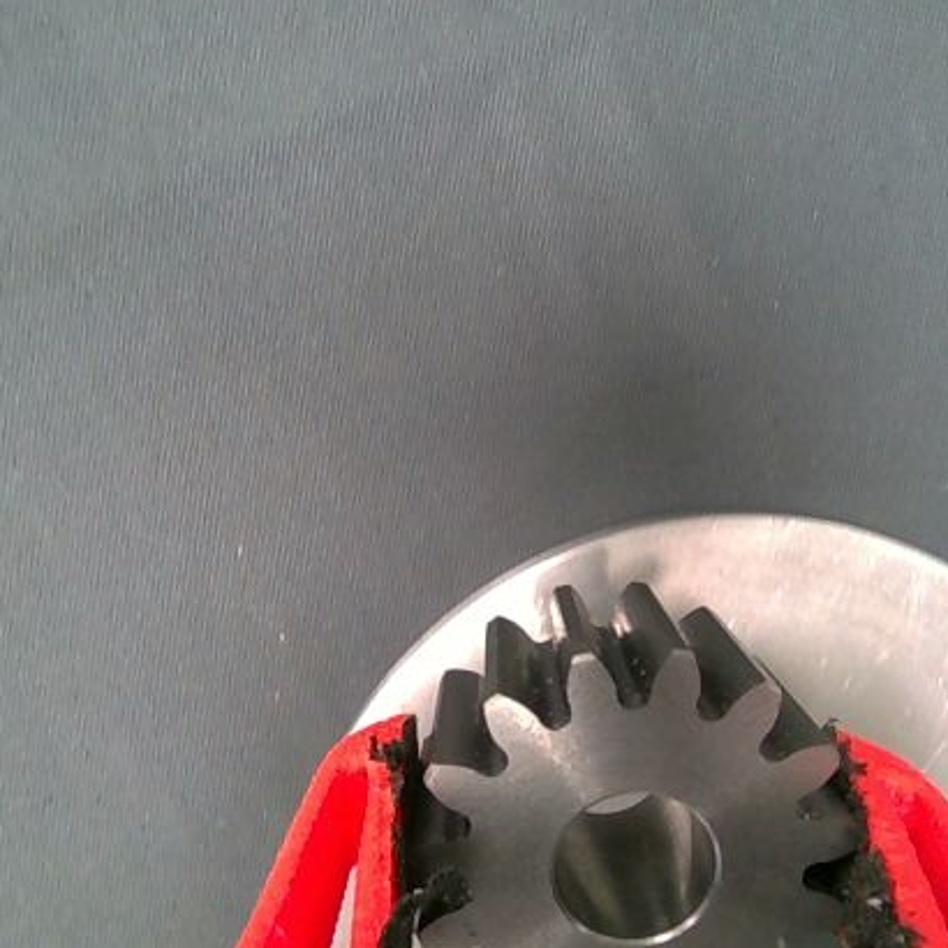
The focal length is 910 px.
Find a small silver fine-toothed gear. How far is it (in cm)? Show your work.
Position in the image: (637, 778)
Edges: (468, 823), (852, 823)
Size in pixels = 852 - 468 = 384 px
Real size ~ 3.5 cm
Depth = focal length * real size / size in pixels = 910 * 3.5 / 384 = 8.3 cm
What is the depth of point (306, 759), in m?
0.145
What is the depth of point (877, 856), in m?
0.075
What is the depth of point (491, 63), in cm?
13.5
